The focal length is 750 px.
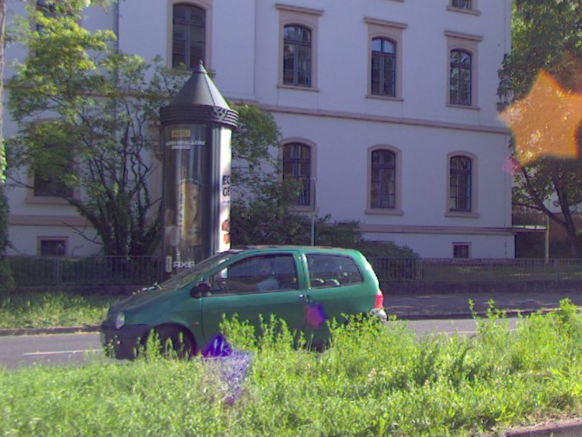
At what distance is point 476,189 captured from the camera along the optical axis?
29.8 metres

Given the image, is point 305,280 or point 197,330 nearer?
point 197,330

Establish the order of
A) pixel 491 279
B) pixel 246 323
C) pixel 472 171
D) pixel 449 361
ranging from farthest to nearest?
pixel 472 171 → pixel 491 279 → pixel 246 323 → pixel 449 361

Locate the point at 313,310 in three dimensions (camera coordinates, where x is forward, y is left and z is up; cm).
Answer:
(917, -29, -107)

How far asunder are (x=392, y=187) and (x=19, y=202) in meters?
12.8

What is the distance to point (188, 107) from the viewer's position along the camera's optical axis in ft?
54.7

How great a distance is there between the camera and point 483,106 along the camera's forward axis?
30.1 meters

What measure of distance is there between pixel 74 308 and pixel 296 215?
9.27 meters

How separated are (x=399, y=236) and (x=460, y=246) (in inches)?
121

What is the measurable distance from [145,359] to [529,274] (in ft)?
62.4

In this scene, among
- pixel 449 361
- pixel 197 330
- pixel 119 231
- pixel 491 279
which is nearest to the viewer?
pixel 449 361

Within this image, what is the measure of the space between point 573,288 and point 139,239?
1346 cm

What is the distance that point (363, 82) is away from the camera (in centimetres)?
2836

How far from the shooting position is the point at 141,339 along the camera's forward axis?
7.54 m

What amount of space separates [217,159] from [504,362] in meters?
10.9

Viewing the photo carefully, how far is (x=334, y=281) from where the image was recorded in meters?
9.34

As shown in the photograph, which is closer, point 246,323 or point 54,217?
point 246,323

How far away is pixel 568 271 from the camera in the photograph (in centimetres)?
2526

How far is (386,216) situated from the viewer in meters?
28.5

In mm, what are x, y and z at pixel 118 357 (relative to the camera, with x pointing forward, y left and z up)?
(7261, 1563, -1237)

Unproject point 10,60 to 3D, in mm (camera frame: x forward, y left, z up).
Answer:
(20648, 7026, 3857)

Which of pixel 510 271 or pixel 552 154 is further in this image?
pixel 552 154

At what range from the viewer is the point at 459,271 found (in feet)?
80.3
